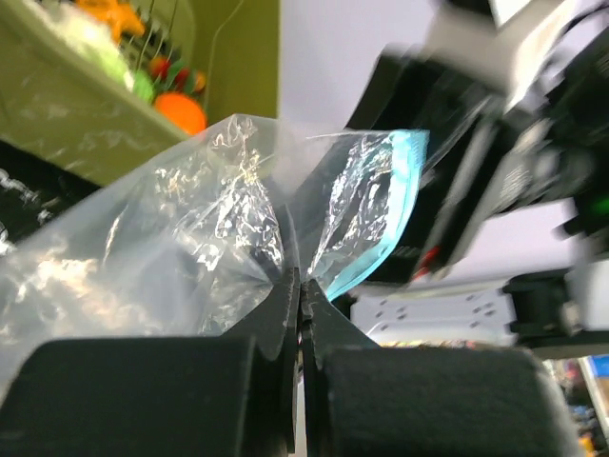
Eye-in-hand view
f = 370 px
what is distance of the spot at (x=535, y=377) to the camera
[A] 0.7 inches
[B] 1.3 inches
B
what is the distance from camera to the orange fruit at (x=182, y=113) minus the distance to the tub at (x=87, y=114)
[A] 1.2 inches
[B] 5.5 inches
[C] 3.3 inches
[D] 2.0 inches
B
Estimate the real-world distance between the tub at (x=87, y=114) and the orange fruit at (x=182, y=113).
[A] 2.0 inches
[B] 5.8 inches
[C] 3.4 inches
B
